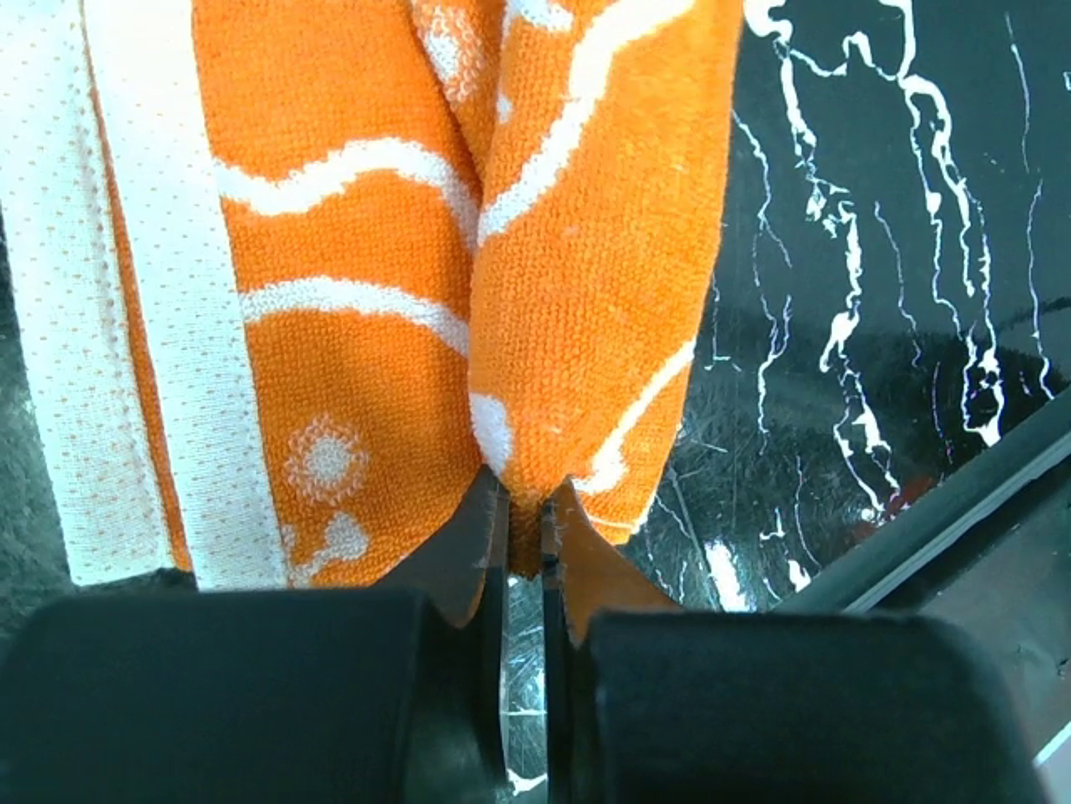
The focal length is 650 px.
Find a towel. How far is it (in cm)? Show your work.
Location: (352, 252)
Edges: (15, 293), (703, 293)
Span in the image = 703 - 15 = 688 px
Real span ≈ 12.8 cm
Distance = focal length * real span / span in the image = 650 * 12.8 / 688 = 12.1 cm
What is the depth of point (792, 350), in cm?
20.5
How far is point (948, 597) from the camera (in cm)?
25.7
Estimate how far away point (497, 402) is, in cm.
12.3
